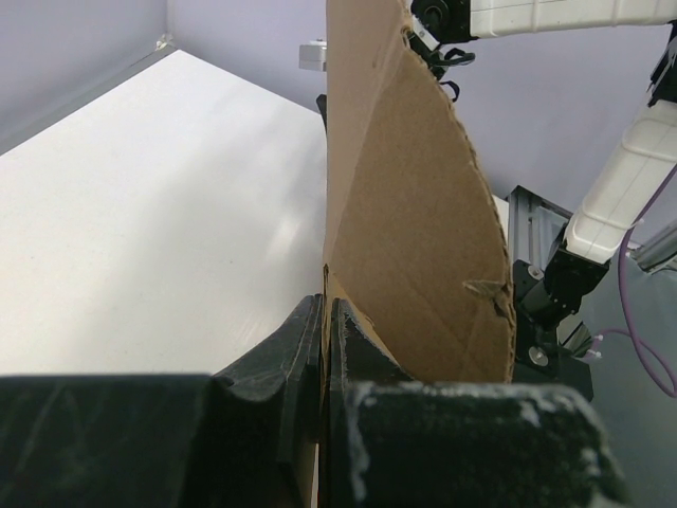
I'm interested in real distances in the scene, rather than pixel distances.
Going straight from pixel (352, 425) to pixel (310, 321) covers 82 millimeters.
Looking at pixel (42, 257) and pixel (142, 471), the one further back is pixel (42, 257).
The vector from pixel (114, 357) to pixel (142, 471) has a length of 444 millimeters.
Looking at pixel (310, 321) and pixel (352, 425), what sits nearer the lens is pixel (352, 425).
The range from the camera to pixel (114, 357) is 410 millimeters.
The straight-line distance between pixel (42, 257) and pixel (214, 245) is 184 millimeters.
Between pixel (197, 146) and pixel (214, 245), the one that comes first in depth is pixel (214, 245).
